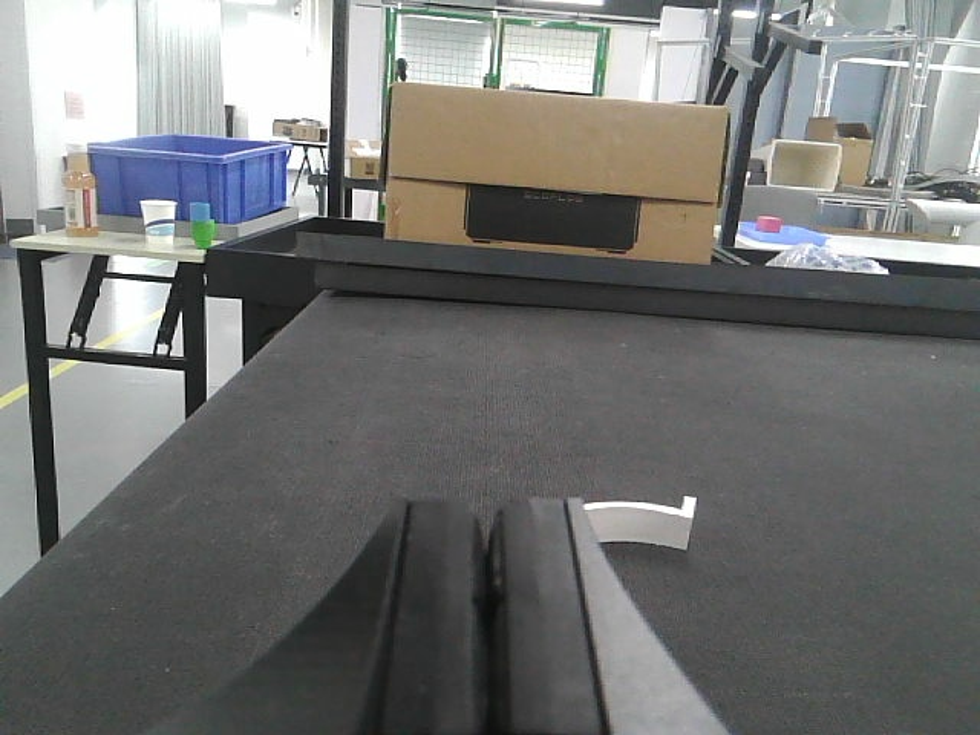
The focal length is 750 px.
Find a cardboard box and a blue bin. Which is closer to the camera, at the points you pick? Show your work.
Cardboard box: pixel (552, 160), depth ≈ 100.7 cm
Blue bin: pixel (192, 173), depth ≈ 152.3 cm
Comparison: 100.7 < 152.3
Closer to the camera: cardboard box
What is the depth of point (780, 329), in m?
1.00
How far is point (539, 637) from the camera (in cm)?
8.0
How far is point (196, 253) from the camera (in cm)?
141.0
